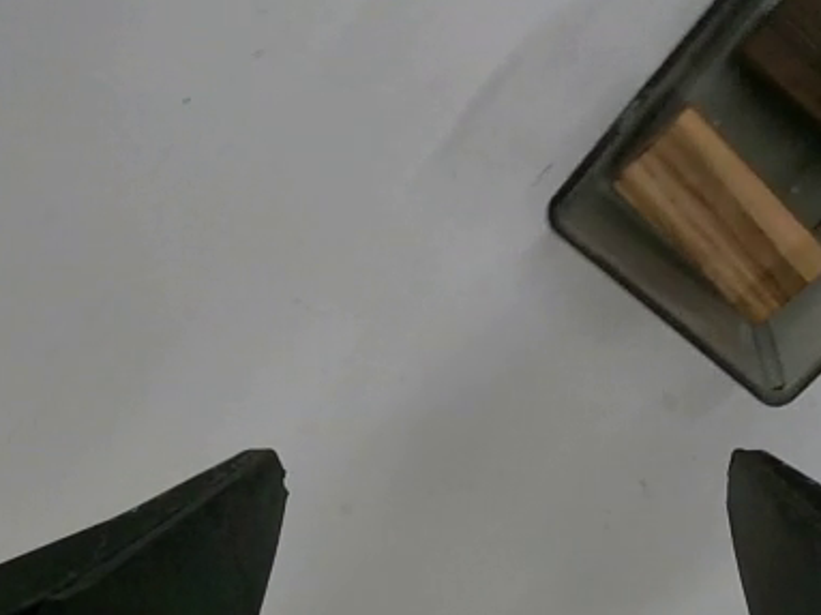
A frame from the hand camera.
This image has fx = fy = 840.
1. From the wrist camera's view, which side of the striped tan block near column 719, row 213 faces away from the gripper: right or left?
right
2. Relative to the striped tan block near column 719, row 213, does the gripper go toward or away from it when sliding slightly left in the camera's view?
away from
